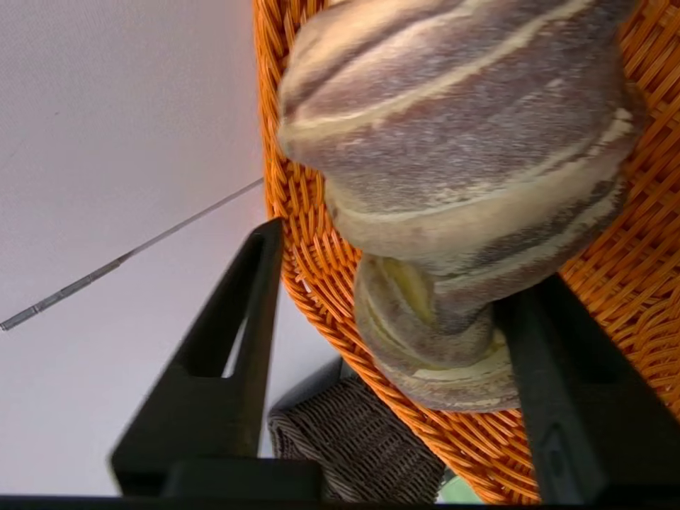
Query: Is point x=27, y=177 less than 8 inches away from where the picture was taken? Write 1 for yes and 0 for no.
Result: 1
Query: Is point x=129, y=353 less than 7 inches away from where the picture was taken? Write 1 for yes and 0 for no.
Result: 0
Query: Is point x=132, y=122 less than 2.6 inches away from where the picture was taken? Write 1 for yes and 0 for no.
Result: 0
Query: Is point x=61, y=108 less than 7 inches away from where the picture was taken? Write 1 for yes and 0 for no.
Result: 1
